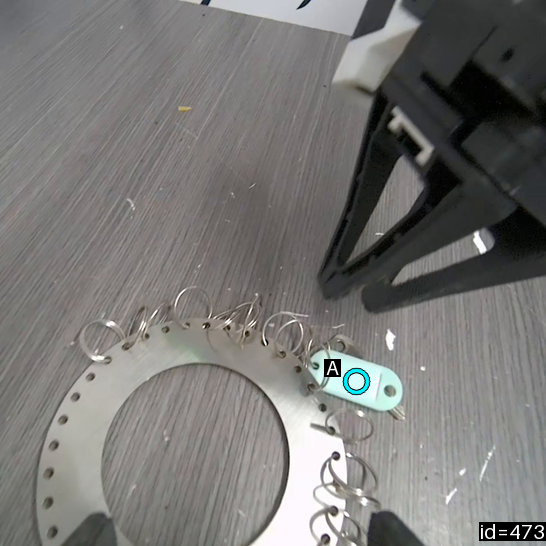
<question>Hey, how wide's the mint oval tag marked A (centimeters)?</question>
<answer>2.2 centimeters.</answer>
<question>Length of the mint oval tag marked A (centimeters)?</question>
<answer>4.9 centimeters.</answer>
